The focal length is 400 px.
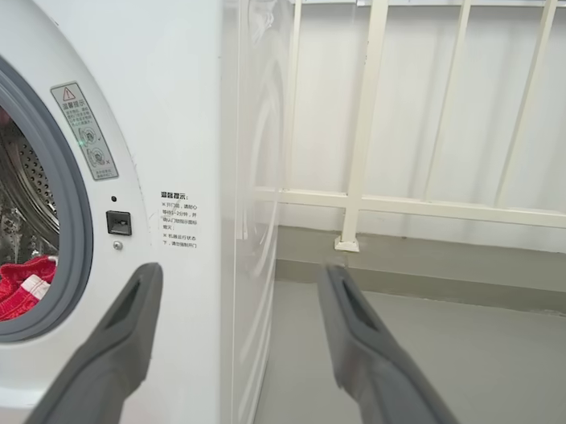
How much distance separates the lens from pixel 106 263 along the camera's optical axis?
35.4 cm

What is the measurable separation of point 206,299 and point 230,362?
0.098m

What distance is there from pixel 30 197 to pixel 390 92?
104.7cm

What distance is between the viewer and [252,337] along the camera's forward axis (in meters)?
0.538

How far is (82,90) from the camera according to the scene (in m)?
0.304

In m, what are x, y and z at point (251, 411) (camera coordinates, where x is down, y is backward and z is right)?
(0.326, -0.614, -0.052)

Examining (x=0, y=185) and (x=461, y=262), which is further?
(x=461, y=262)

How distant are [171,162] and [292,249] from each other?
1000 millimetres

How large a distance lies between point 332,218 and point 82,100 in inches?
45.58

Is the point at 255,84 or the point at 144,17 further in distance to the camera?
the point at 255,84

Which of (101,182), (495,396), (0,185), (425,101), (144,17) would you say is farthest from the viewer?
(425,101)

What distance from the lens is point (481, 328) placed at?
107.0cm

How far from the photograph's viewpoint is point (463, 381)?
34.48 inches

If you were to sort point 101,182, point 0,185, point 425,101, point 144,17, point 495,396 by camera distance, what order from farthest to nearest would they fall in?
1. point 425,101
2. point 495,396
3. point 0,185
4. point 101,182
5. point 144,17

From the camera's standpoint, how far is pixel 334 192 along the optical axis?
1363mm

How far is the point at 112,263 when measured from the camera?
1.158 ft

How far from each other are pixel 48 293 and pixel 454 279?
1083 millimetres

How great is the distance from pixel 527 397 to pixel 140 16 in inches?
38.75

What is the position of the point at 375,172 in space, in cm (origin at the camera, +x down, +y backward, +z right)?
(-12.7, -135.1, 29.3)

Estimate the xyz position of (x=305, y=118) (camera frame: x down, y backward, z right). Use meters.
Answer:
(-0.302, -1.326, 0.067)

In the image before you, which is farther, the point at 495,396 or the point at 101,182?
the point at 495,396

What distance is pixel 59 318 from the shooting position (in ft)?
1.266

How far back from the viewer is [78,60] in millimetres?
293
